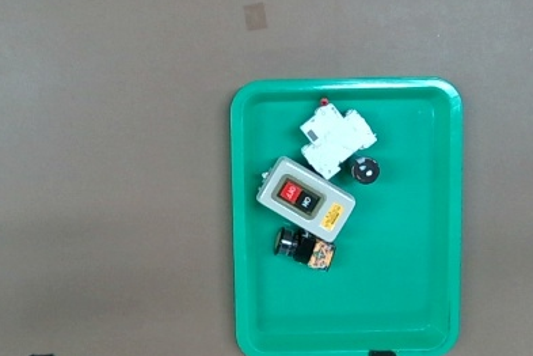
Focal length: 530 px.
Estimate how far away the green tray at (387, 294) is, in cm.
61.4
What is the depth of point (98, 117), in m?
0.616
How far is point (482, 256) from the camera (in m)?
0.635
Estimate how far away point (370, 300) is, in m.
0.637
